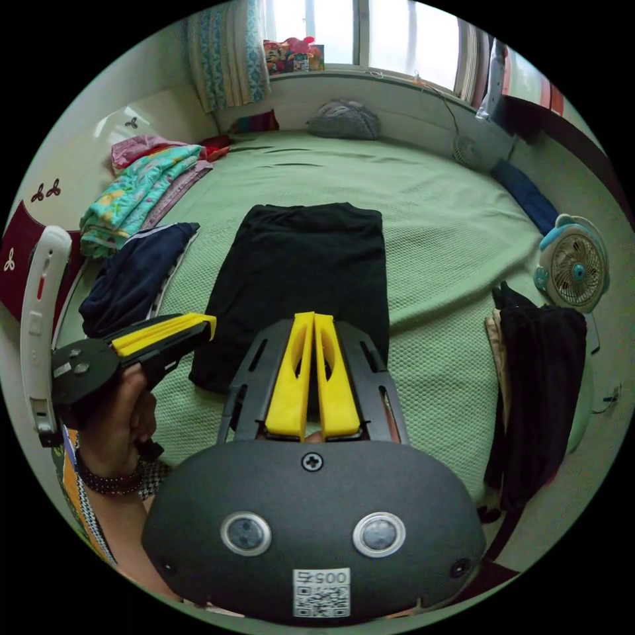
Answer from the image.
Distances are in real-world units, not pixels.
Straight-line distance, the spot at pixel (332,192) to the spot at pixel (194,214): 15.3 inches.
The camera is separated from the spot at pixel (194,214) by 15.7 inches.
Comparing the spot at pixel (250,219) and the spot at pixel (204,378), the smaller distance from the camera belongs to the spot at pixel (204,378).
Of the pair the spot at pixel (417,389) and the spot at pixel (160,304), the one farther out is the spot at pixel (160,304).
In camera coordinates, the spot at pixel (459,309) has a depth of 9.9 inches.
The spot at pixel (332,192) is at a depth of 15.7 inches.
